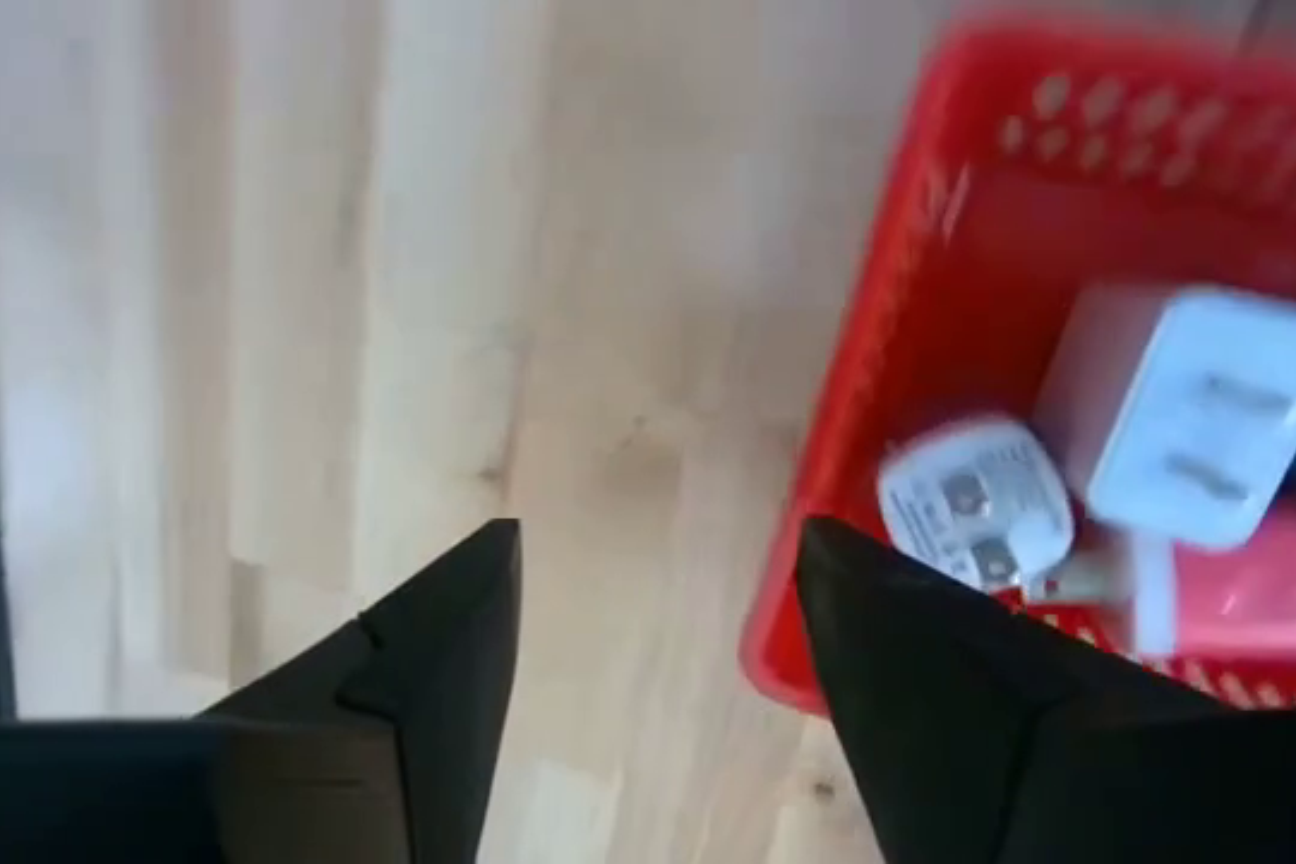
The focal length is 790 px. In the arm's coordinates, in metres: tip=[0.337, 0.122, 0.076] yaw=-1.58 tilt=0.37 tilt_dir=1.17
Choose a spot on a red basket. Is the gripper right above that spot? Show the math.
Red basket: pixel (1119, 157)
Spot straight below the gripper: (764, 427)
Gap right in the image ≈ 0.061 m
Gap up in the image ≈ 0.059 m
Image right, in the arm's axes = (cos(yaw), sin(yaw)) = (cos(-1.58), sin(-1.58)) = (-0.009, -1.000)
Image up, in the arm's axes = (-sin(yaw), cos(yaw)) = (1.000, -0.009)
Move = gap right × image right + gap up × image up = 0.061 × (-0.009, -1.000) + 0.059 × (1.000, -0.009) = (0.058, -0.062) m
New position = tip + move = (0.337, 0.122) + (0.058, -0.062) = (0.395, 0.060) m
Length of the move = √(0.058² + (-0.062)²) = 0.085 m
Lined up (within 0.02 m)? 0.085 ≥ 0.02, so no
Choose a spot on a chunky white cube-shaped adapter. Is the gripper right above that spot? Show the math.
Chunky white cube-shaped adapter: pixel (1194, 368)
Spot straight below the gripper: (764, 427)
Gap right in the image ≈ 0.069 m
Gap up in the image ≈ 0.026 m
Image right, in the arm's axes = (cos(yaw), sin(yaw)) = (cos(-1.58), sin(-1.58)) = (-0.009, -1.000)
Image up, in the arm's axes = (-sin(yaw), cos(yaw)) = (1.000, -0.009)
Move = gap right × image right + gap up × image up = 0.069 × (-0.009, -1.000) + 0.026 × (1.000, -0.009) = (0.025, -0.069) m
New position = tip + move = (0.337, 0.122) + (0.025, -0.069) = (0.362, 0.053) m
Length of the move = √(0.025² + (-0.069)²) = 0.073 m
Lined up (within 0.02 m)? 0.073 ≥ 0.02, so no
